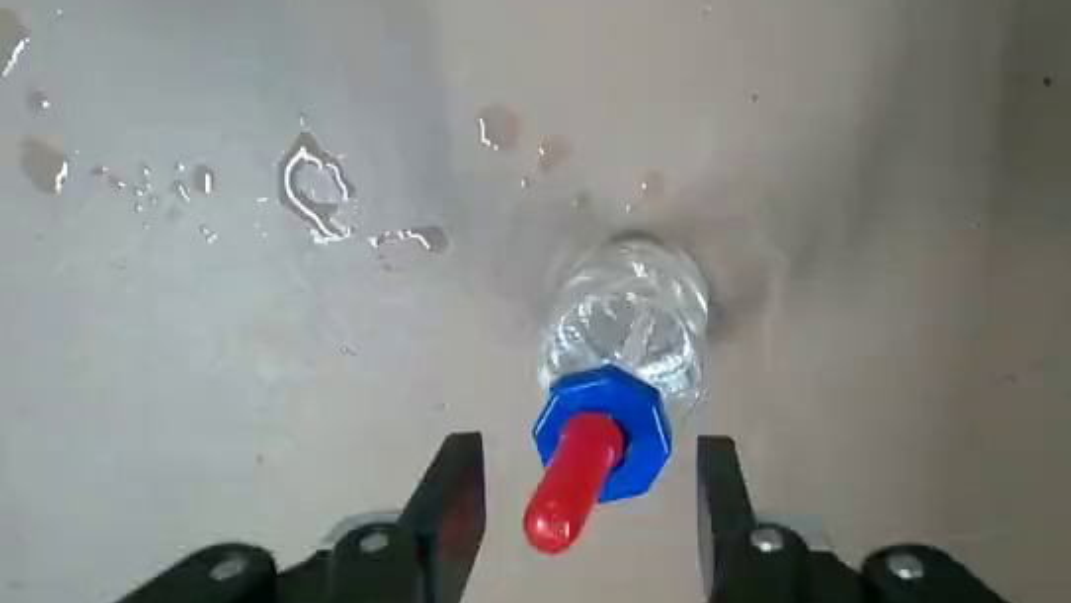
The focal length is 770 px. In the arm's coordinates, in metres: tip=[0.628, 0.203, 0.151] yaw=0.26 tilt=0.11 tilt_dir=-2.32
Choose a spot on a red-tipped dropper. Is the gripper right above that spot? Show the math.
Red-tipped dropper: at (585, 455)
Spot straight below the gripper: (617, 386)
Gap right in the image ~ -0.005 m
Gap up in the image ~ -0.009 m
Image right, in the arm's axes = (cos(yaw), sin(yaw)) = (cos(0.26), sin(0.26)) = (0.966, 0.257)
Image up, in the arm's axes = (-sin(yaw), cos(yaw)) = (-0.257, 0.966)
Move = gap right * image right + gap up * image up = -0.005 * (0.966, 0.257) + (-0.009) * (-0.257, 0.966) = (-0.003, -0.010) m
Goal = tip + move = (0.628, 0.203) + (-0.003, -0.010) = (0.625, 0.193) m
Distance to move = sqrt((-0.003)**2 + (-0.010)**2) = 0.010 m
Lined up (within 0.02 m)? 0.010 < 0.02, so yes
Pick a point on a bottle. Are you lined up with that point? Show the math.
Bottle: at (625, 331)
Spot straight below the gripper: (617, 386)
Gap right in the image ~ -0.001 m
Gap up in the image ~ 0.003 m
Image right, in the arm's axes = (cos(yaw), sin(yaw)) = (cos(0.26), sin(0.26)) = (0.966, 0.257)
Image up, in the arm's axes = (-sin(yaw), cos(yaw)) = (-0.257, 0.966)
Move = gap right * image right + gap up * image up = -0.001 * (0.966, 0.257) + 0.003 * (-0.257, 0.966) = (-0.002, 0.003) m
Goal = tip + move = (0.628, 0.203) + (-0.002, 0.003) = (0.626, 0.206) m
Distance to move = sqrt((-0.002)**2 + 0.003**2) = 0.004 m
Lined up (within 0.02 m)? 0.004 < 0.02, so yes
